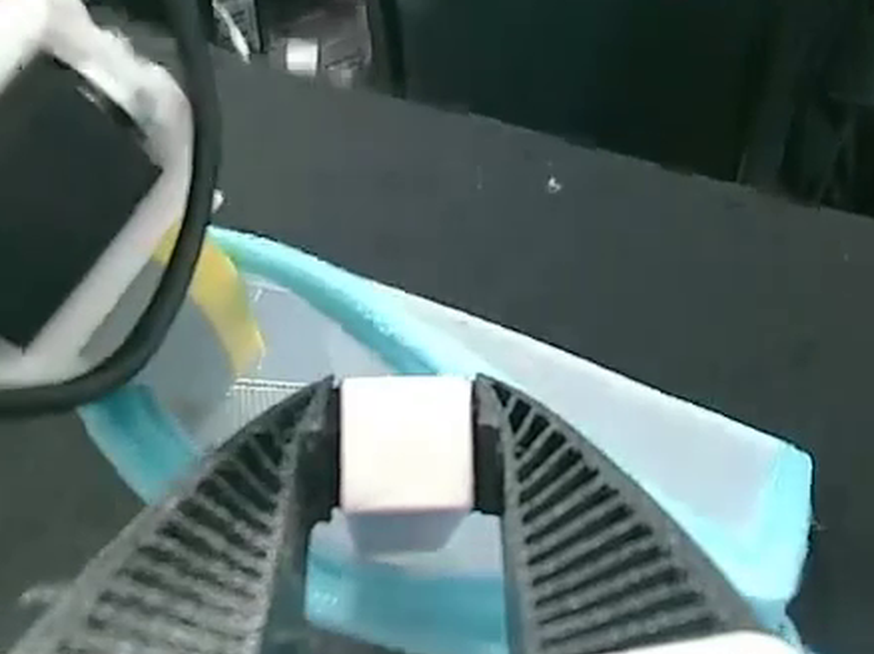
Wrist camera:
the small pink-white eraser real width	0.02 m
